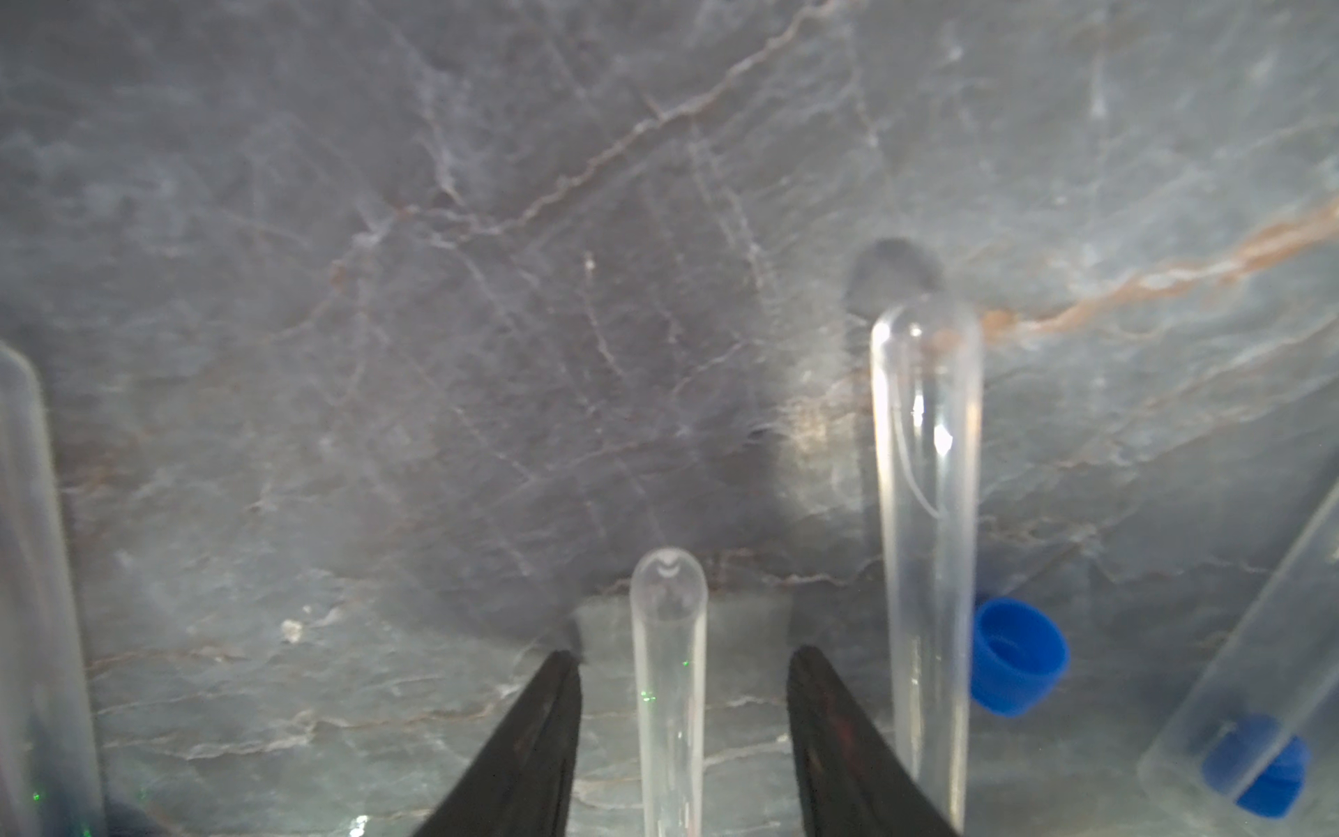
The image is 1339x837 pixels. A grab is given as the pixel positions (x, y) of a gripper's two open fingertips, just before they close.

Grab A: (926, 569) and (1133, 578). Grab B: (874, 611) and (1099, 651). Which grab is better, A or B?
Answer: B

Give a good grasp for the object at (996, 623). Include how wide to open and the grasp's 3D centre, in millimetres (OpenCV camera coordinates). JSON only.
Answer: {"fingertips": [[918, 690], [1087, 578]], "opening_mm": 40, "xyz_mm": [66, 43, 96]}

